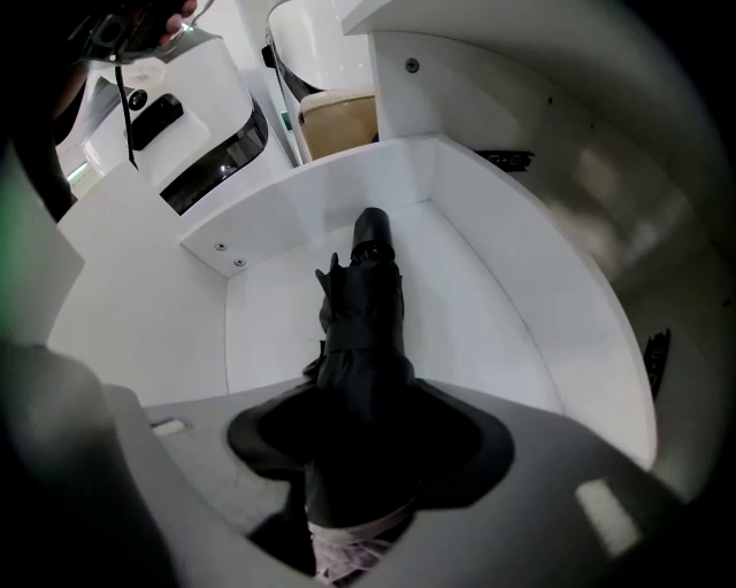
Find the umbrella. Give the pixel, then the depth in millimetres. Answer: (366, 322), 102 millimeters
